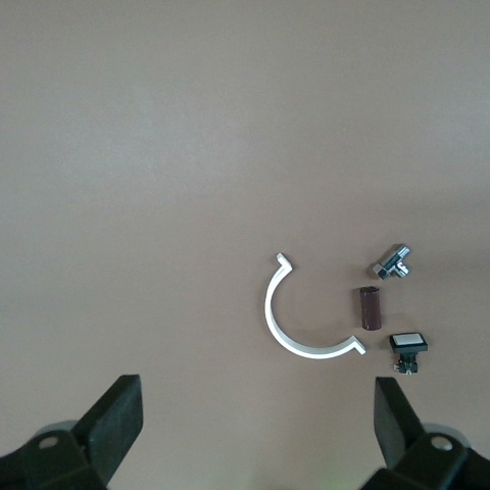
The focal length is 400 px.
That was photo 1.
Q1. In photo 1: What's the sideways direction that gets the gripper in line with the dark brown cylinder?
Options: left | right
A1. right

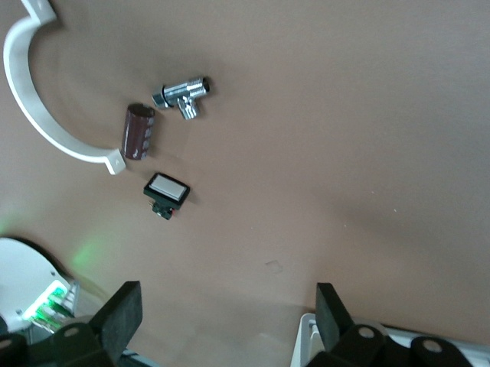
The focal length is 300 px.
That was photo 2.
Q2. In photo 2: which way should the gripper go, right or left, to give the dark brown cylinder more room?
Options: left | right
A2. right

